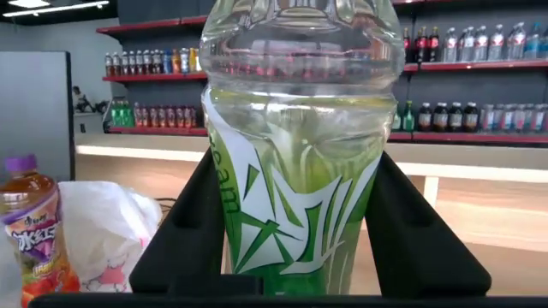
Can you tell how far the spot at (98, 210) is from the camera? 1.5 ft
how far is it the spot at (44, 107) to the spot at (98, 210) 1.1 ft
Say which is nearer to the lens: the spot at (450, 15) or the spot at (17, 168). the spot at (17, 168)
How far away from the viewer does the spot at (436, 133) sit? 5.2 ft
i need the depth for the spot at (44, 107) 2.0 ft
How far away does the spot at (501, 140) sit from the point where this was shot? 4.8 ft
